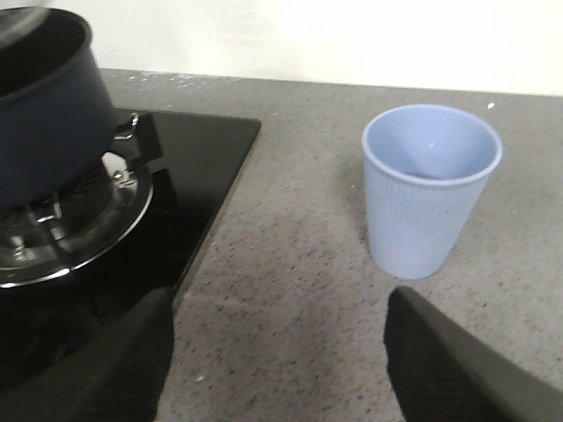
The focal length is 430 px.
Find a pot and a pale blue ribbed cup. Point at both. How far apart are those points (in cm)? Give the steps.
Pot: pixel (57, 118), depth ≈ 28.5 cm
Pale blue ribbed cup: pixel (433, 156), depth ≈ 29.8 cm
Gap across the image ≈ 25.1 cm
Depth gap = 29.8 − 28.5 = 1.3 cm
Total distance = √(gap across the image² + depth gap²) = √(25.1² + 1.3²) = 25.1 cm
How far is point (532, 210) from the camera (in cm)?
36.6
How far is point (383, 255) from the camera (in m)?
0.31
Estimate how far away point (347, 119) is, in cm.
48.1
